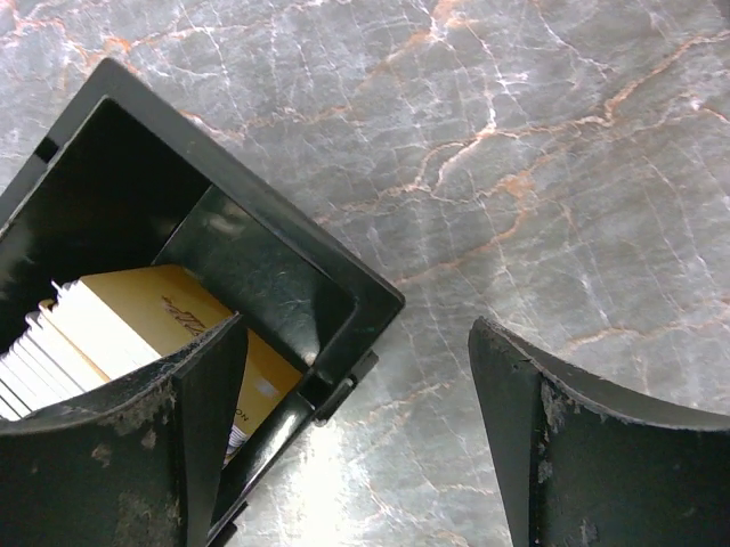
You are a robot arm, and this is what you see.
Prompt: In this picture, how far from the camera is the spot at (383,197)? Use mm. Roughly is fine. Write numbers in words.
Response: Two hundred one millimetres

Prompt: How far is it from the spot at (88,373) over to the spot at (408,366)? Use mm. Roughly is fine. Write numbers in words.
Response: One hundred twenty-three millimetres

Prompt: Of the spot at (649,447) and the spot at (449,144), is the latter farther from the camera? True or false?
Response: True

Prompt: The spot at (343,34) vs the spot at (88,373): is the first one nearer the camera? True or false?
Response: False

Prompt: Give me the depth of the spot at (408,366). Use mm. Roughly is fine. Write numbers in words.
Response: One hundred ninety-six millimetres

